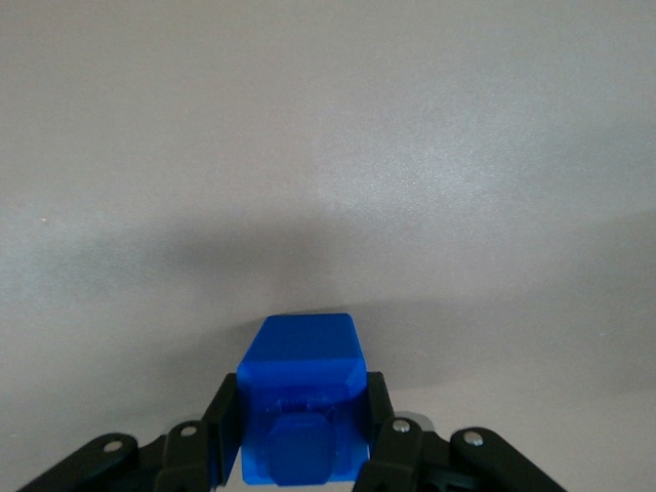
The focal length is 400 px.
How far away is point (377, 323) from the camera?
212 millimetres

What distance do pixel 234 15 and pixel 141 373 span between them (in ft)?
0.642

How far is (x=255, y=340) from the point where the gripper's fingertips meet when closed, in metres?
0.030

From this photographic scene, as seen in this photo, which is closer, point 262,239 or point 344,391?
point 344,391

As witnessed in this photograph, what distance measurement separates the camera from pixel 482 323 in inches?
8.32

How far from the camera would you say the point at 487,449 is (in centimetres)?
9.4

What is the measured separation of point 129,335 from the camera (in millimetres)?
213

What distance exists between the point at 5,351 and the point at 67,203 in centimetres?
8.9

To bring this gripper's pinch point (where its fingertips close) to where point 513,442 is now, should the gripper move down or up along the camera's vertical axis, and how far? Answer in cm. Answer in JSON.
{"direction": "down", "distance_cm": 5.5}

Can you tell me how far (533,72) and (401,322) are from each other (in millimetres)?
146

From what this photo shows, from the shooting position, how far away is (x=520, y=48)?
20.0cm

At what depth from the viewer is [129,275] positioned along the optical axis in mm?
211

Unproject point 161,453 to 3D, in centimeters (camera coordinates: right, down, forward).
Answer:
(-4.5, 5.4, 10.3)

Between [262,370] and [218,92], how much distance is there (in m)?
0.142

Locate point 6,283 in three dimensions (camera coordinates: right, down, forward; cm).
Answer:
(-17.6, 2.0, 21.1)

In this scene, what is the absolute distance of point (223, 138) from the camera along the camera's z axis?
205 millimetres

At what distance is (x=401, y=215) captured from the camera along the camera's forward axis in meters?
0.207

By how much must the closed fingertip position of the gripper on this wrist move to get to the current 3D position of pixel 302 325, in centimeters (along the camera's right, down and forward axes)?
(-0.5, -1.5, 3.6)

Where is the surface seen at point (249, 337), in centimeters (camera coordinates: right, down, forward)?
(-4.5, 4.9, 21.3)

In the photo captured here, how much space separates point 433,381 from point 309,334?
3.26 inches

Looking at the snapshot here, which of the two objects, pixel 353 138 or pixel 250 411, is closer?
pixel 250 411

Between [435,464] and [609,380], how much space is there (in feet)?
0.565

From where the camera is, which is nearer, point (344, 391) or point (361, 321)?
point (344, 391)

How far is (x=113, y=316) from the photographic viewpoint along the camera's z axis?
0.697 ft

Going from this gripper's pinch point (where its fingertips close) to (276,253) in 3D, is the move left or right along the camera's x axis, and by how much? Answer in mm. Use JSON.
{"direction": "left", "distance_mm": 20}
